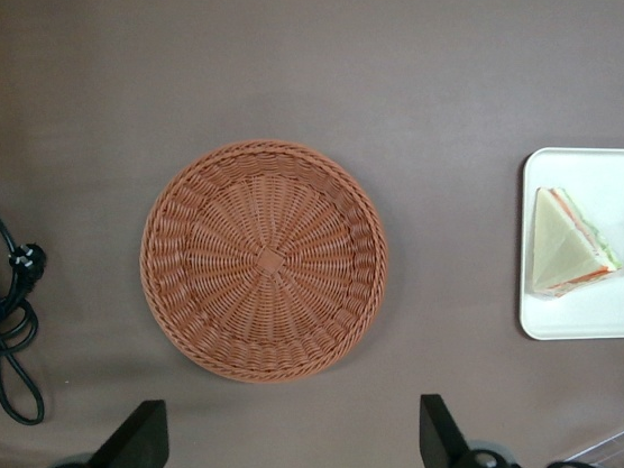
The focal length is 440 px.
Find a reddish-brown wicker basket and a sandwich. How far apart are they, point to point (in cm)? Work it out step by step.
Reddish-brown wicker basket: pixel (265, 260), depth ≈ 56.0 cm
Sandwich: pixel (568, 242), depth ≈ 54.0 cm
Offset across the image ≈ 38.2 cm
Depth offset = 56.0 − 54.0 = 2.0 cm
Distance = √(offset across the image² + depth offset²) = √(38.2² + 2.0²) = 38.3 cm
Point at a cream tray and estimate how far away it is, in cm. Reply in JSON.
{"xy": [622, 304], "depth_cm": 62.2}
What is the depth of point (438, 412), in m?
0.132
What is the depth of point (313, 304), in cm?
56.9
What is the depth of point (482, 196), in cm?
59.4
